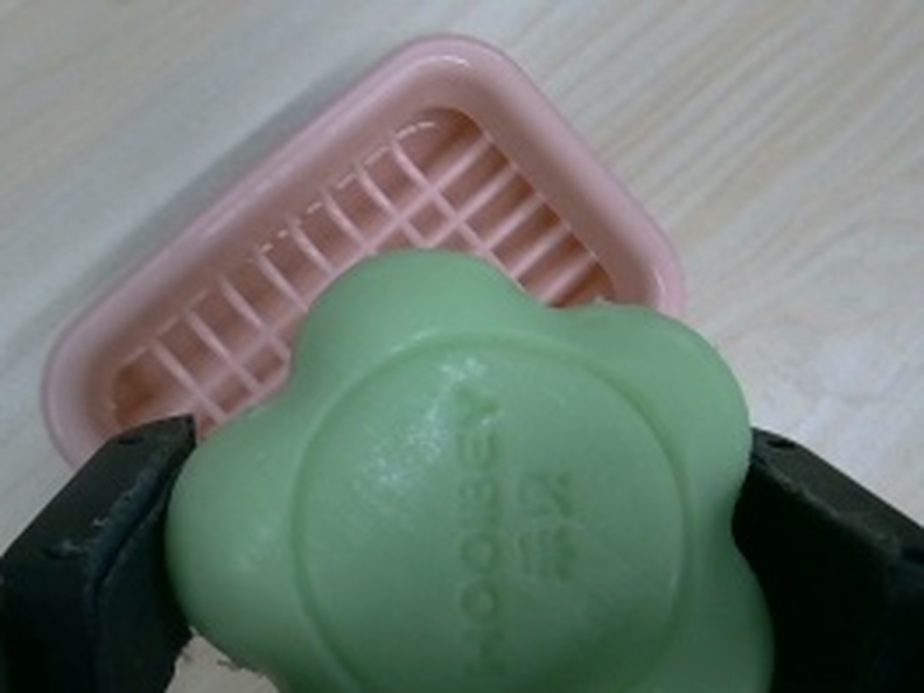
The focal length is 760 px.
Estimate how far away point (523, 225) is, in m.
0.176
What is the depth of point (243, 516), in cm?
7.4
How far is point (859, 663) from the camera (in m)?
0.069
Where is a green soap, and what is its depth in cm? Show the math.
Location: (453, 554)
Edges: (174, 574), (731, 514)
Apparent size = √((731 − 174)² + (574 − 514)²) = 560 px
True size ≈ 5.8 cm
Depth = focal length × true size ÷ apparent size = 760 × 5.8 ÷ 560 = 7.9 cm
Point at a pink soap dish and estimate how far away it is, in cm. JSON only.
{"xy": [442, 162], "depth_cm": 17.9}
